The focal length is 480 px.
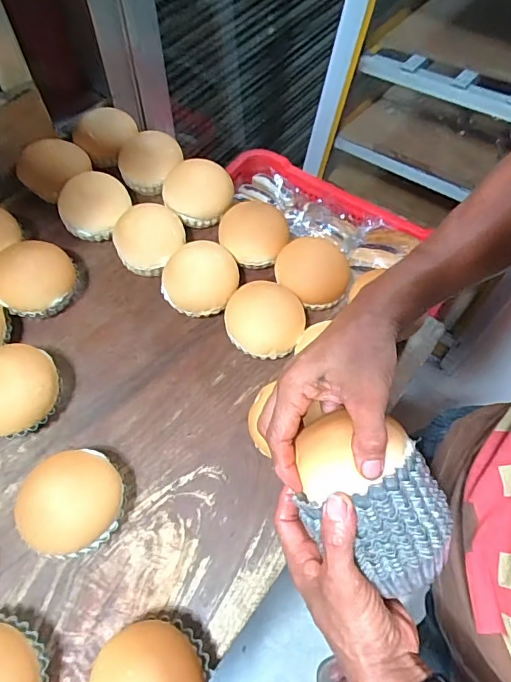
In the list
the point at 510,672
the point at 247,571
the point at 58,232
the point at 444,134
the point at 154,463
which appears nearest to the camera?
the point at 510,672

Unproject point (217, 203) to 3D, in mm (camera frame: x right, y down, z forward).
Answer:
(-51, -181, 629)

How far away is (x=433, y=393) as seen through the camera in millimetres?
1275

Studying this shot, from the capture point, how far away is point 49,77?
2.221ft

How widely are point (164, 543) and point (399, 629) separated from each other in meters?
0.24

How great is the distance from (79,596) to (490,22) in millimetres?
1120

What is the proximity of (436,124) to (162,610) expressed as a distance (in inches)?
43.63

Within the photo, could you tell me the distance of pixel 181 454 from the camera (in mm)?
513

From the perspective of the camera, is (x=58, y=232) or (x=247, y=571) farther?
(x=58, y=232)

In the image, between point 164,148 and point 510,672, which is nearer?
point 510,672

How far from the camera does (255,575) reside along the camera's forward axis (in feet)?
1.51

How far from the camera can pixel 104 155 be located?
0.66 metres

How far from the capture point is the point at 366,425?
0.31 metres

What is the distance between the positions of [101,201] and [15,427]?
292 millimetres

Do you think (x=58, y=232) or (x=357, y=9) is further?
(x=357, y=9)

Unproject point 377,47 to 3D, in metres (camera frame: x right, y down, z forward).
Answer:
(0.230, -0.553, 0.897)

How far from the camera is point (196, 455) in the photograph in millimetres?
514

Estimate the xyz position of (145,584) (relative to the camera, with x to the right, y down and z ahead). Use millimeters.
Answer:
(-104, 231, 452)

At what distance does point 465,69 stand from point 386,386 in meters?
0.78

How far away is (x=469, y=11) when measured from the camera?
907 millimetres

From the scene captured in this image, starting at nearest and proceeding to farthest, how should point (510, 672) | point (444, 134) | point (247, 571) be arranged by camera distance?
point (510, 672) → point (247, 571) → point (444, 134)

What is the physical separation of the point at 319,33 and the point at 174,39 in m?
0.56

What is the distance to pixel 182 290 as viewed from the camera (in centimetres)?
56.1
